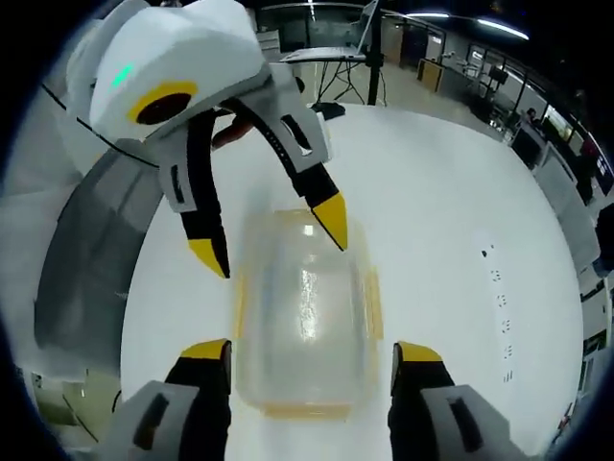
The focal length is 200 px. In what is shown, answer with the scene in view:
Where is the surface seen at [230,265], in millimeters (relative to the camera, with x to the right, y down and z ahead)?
(-101, 27, 251)

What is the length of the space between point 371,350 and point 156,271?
0.319 meters

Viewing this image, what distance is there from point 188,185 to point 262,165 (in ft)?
0.836

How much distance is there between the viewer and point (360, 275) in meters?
0.237

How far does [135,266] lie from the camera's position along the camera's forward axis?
0.839ft

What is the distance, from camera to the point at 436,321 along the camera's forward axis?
0.201m

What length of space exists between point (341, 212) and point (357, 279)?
0.126m

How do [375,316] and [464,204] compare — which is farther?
[464,204]

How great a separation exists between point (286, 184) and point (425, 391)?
1.032ft

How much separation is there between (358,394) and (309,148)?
230 millimetres

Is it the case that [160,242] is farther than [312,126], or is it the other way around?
[160,242]

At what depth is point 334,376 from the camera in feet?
0.596

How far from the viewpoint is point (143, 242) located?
27.8 cm

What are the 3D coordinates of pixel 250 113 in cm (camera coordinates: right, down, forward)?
(-3.0, -7.0, 8.8)

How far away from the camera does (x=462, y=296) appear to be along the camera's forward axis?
0.692 ft

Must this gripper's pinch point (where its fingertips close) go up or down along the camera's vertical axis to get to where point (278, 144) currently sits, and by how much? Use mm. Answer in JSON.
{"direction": "up", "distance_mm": 110}

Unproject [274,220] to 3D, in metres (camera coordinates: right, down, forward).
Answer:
(-0.046, -0.035, 0.282)

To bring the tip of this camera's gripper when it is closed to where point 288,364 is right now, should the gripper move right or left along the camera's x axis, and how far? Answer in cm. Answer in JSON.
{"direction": "left", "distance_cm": 3.2}

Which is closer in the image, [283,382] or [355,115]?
[283,382]

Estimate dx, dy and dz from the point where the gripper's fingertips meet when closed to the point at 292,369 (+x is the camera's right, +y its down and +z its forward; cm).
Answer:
(-2.8, 7.8, 6.0)

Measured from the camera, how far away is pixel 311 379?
18.1cm

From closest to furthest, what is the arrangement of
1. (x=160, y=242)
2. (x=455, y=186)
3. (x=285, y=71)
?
(x=285, y=71) < (x=160, y=242) < (x=455, y=186)

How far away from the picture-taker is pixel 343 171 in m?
0.327

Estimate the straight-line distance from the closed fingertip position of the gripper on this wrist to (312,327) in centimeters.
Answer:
9.0

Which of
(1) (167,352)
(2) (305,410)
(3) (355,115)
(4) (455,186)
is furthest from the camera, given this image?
(3) (355,115)

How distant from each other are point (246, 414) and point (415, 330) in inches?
8.60

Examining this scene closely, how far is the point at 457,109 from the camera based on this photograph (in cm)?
233.6
